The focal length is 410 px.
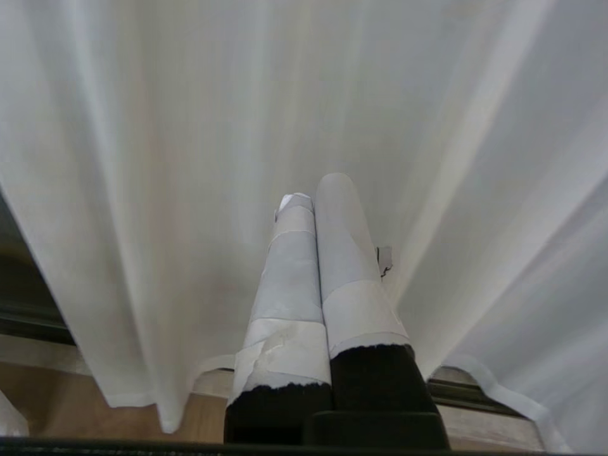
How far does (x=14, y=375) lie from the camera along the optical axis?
3.341 ft

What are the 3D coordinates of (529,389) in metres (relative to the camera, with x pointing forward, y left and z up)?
(1.036, -0.559, -0.403)

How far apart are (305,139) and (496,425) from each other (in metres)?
0.971

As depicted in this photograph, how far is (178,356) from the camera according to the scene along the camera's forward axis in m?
0.863

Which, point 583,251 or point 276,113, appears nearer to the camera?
point 276,113

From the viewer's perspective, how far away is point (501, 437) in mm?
1074

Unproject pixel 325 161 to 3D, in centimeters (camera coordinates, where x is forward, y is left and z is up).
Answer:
(57.4, -2.9, 9.3)

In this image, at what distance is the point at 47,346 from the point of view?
1081mm

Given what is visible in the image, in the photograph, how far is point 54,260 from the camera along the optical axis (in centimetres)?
61.7

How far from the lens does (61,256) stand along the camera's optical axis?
0.612 m

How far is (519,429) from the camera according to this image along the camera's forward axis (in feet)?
3.577

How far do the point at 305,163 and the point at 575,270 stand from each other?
55.6 cm

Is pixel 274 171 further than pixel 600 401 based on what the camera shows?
No

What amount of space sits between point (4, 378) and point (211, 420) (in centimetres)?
56.2

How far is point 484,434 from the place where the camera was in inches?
42.28

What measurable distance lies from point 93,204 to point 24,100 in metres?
0.162

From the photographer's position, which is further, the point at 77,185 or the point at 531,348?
the point at 531,348

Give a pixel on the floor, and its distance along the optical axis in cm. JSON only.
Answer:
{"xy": [50, 406], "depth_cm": 97.9}
